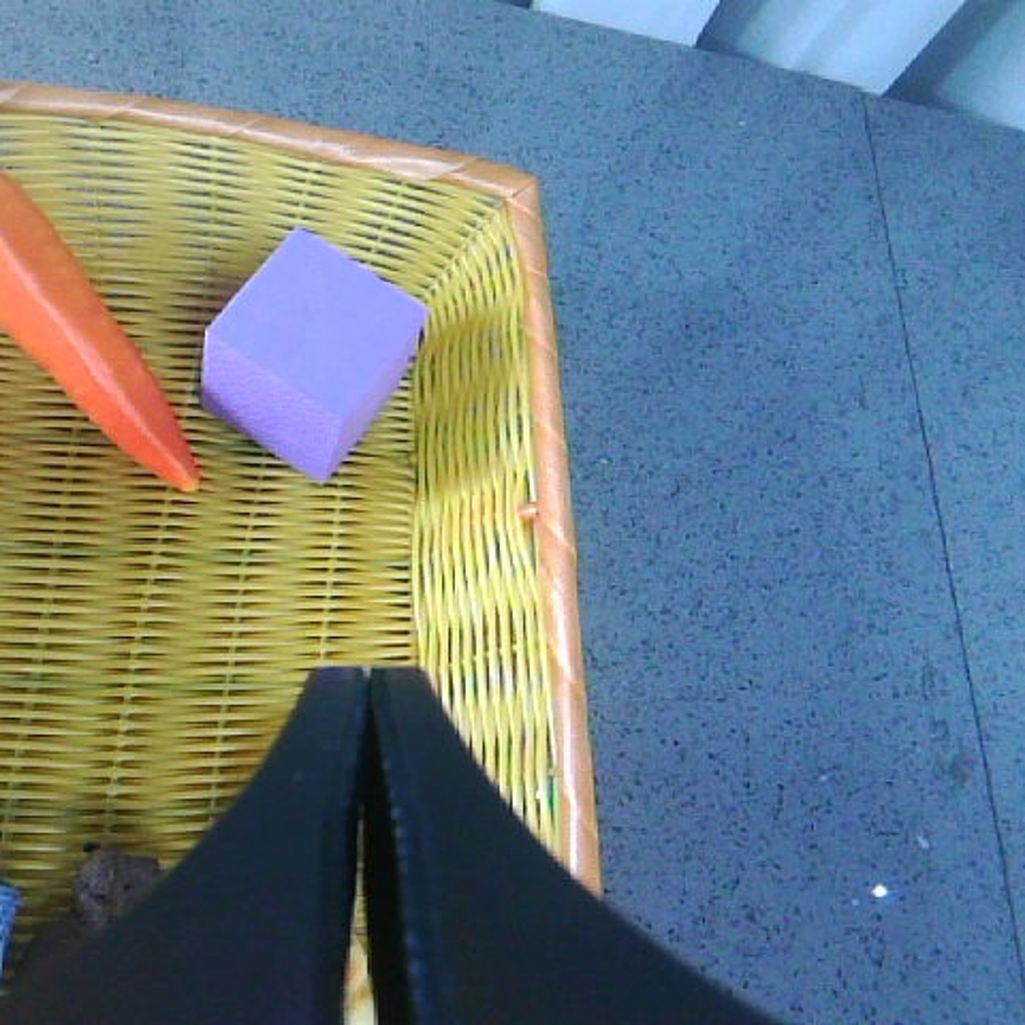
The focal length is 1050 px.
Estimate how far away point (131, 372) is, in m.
0.388
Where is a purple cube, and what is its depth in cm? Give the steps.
Position in the image: (310, 347)
Edge pixels: (250, 435), (364, 265)
Size in pixels = √((364 - 250)² + (435 - 265)²) = 205 px
Actual size ≈ 7.7 cm
Depth = focal length × actual size / size in pixels = 1050 × 7.7 / 205 = 39.4 cm
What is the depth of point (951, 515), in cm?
49.4
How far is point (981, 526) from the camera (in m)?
0.495
